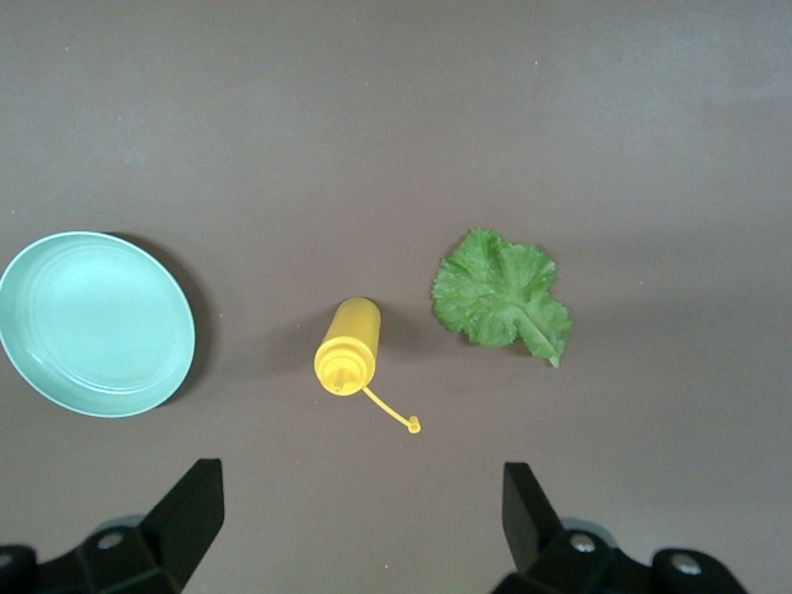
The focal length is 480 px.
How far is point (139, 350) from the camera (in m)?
0.504
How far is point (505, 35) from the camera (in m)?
0.435
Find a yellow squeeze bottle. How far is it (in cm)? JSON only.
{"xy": [344, 361], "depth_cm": 35.7}
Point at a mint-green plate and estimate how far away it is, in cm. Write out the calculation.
Pixel: (97, 328)
Edges: (97, 233), (97, 415)
Span in pixels = 415 - 233 = 182 px
Real span ≈ 19.3 cm
Depth = focal length · real span / span in pixels = 480 · 19.3 / 182 = 50.9 cm
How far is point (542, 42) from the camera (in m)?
0.437
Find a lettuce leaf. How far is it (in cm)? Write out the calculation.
Pixel: (490, 290)
Edges: (438, 272), (568, 315)
Span in pixels = √((568 - 438)² + (315 - 272)²) = 137 px
Real span ≈ 14.5 cm
Depth = focal length · real span / span in pixels = 480 · 14.5 / 137 = 50.8 cm
